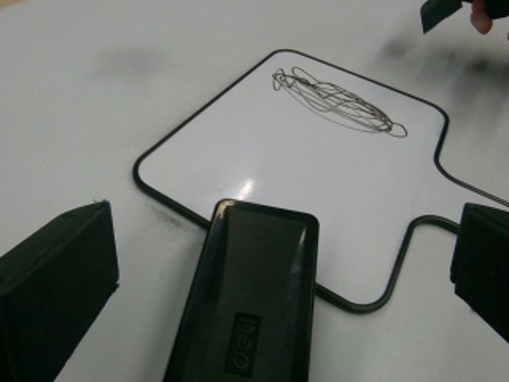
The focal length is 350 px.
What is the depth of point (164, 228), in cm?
18.8
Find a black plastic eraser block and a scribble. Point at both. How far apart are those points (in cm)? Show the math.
Black plastic eraser block: pixel (244, 330), depth ≈ 12.5 cm
Scribble: pixel (328, 99), depth ≈ 27.8 cm
Difference in the image plane ≈ 14.0 cm
Depth difference = 27.8 - 12.5 = 15.3 cm
Straight-line distance = sqrt(difference in the image plane^2 + depth difference^2) = sqrt(14.0^2 + 15.3^2) = 20.7 cm
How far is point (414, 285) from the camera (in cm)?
18.0
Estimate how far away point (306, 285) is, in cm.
13.8
